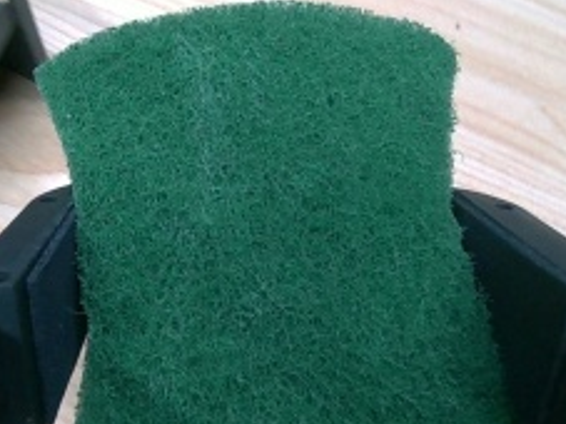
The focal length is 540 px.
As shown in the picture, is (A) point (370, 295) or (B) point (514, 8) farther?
(B) point (514, 8)

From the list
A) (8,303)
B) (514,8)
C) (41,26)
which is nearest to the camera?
(8,303)

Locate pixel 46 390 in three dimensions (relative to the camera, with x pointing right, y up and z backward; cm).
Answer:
(-3.2, -2.4, -7.1)

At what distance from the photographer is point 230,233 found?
0.08 metres

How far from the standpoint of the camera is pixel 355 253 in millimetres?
79

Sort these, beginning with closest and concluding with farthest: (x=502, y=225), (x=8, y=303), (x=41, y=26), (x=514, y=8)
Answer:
(x=8, y=303) < (x=502, y=225) < (x=41, y=26) < (x=514, y=8)

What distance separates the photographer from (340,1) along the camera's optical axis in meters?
0.23

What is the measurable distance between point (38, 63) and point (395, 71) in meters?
0.14

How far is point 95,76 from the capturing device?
8.3 centimetres

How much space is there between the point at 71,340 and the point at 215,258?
26 mm

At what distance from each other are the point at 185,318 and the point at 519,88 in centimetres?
18.3

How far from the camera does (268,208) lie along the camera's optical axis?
7.9cm

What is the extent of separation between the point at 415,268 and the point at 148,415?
4.3 cm

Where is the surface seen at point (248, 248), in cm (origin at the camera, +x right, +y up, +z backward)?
(-0.5, -0.5, -7.7)

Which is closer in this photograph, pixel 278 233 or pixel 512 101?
pixel 278 233

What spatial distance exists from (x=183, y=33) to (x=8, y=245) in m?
0.04

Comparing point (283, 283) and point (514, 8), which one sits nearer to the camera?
point (283, 283)

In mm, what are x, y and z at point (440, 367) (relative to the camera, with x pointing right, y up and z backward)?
(22, -22, -78)

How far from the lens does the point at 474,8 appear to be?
23.1 cm

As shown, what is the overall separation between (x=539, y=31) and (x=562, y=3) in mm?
21

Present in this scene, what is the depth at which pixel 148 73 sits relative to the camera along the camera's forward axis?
3.22 inches

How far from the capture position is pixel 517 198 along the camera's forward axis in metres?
0.19

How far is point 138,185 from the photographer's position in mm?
79
